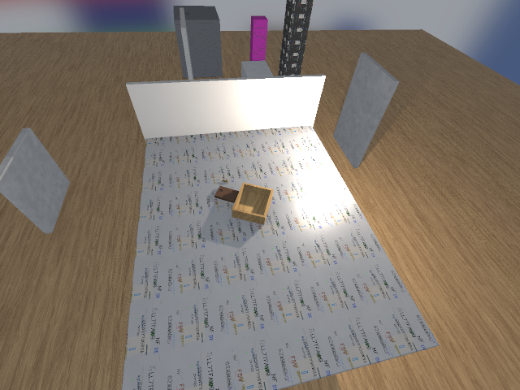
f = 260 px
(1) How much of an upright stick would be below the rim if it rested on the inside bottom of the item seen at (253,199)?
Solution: 43 mm.
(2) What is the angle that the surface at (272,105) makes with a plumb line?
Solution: 0 deg.
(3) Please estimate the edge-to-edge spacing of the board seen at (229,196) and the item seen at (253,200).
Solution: 12 mm.
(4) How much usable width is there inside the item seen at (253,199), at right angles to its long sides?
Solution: 120 mm.
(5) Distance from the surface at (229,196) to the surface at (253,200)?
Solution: 104 mm.
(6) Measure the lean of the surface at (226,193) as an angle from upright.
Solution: 88 deg.
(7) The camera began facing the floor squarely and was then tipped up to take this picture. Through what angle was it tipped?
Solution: 41 deg.
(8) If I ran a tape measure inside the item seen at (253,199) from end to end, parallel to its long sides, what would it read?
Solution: 139 mm.
